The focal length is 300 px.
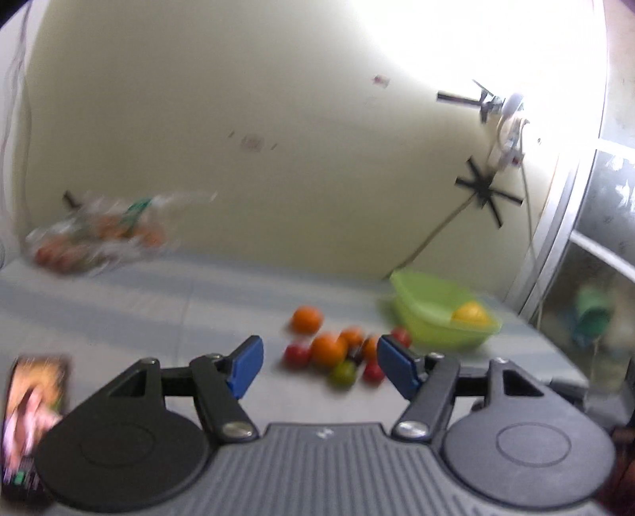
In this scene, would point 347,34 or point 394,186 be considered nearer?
point 347,34

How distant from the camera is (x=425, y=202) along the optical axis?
0.589m

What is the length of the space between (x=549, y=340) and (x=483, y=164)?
1.763 ft

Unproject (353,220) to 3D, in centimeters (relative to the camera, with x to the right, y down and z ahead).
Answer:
(5.6, -10.3, 58.0)

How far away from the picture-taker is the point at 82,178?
0.415 m

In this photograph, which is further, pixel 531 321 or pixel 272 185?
pixel 531 321

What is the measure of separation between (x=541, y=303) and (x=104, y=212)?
1.069 m

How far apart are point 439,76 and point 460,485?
0.638 m

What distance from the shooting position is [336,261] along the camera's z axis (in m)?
0.613

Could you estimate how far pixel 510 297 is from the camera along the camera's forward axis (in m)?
0.757

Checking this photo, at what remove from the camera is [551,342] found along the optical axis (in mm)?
653

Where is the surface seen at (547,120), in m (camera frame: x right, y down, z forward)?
(0.583, -0.402, 0.534)

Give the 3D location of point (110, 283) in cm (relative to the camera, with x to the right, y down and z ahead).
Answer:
(-32.6, 1.5, 36.3)

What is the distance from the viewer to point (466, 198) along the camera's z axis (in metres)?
0.602

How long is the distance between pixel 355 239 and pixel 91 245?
0.495 m

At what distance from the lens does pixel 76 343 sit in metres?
0.243

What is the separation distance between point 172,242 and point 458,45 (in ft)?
2.316

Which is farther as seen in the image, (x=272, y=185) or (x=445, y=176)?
(x=445, y=176)

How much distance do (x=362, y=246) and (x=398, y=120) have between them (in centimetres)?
26.8

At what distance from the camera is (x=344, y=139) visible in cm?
50.1

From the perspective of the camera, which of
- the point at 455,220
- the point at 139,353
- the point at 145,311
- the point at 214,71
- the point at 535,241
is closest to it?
the point at 139,353

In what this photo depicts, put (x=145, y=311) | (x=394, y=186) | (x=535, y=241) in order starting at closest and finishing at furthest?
1. (x=145, y=311)
2. (x=394, y=186)
3. (x=535, y=241)

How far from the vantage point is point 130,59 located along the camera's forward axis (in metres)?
0.341
